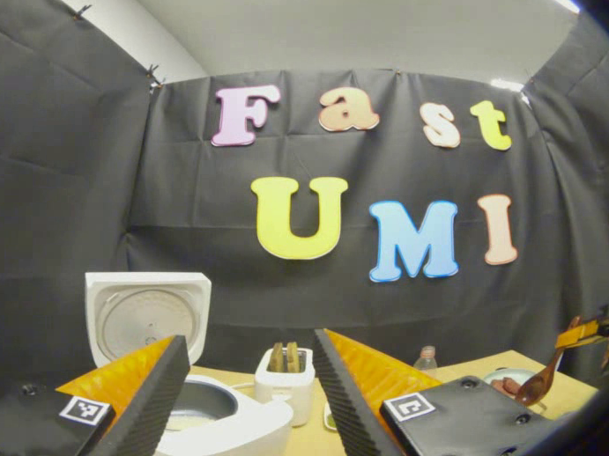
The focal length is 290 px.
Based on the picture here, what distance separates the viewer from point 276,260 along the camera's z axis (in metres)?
1.00

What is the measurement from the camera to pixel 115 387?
0.248 feet

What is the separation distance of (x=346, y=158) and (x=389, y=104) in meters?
0.40

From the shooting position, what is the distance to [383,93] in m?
1.14

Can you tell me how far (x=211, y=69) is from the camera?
2784 millimetres

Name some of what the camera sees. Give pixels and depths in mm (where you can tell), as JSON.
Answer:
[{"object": "spoon", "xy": [542, 385]}, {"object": "inner pot", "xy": [200, 402], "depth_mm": 472}]

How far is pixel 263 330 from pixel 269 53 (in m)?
3.04

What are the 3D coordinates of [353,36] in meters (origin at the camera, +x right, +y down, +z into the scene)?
(0.633, -2.151, 2.208)

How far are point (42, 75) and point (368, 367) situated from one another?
3.935ft

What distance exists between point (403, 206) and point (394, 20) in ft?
7.67

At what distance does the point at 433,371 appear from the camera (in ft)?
1.61

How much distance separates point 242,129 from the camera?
1.12m

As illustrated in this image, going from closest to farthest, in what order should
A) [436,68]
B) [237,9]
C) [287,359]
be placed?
1. [287,359]
2. [237,9]
3. [436,68]

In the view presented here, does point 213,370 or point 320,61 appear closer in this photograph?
point 213,370

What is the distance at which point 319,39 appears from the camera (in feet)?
7.48

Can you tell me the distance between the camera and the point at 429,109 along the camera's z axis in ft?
3.64

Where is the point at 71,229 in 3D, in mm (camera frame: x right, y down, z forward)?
(-829, 18, 763)

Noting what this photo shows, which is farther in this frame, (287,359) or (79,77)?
(79,77)
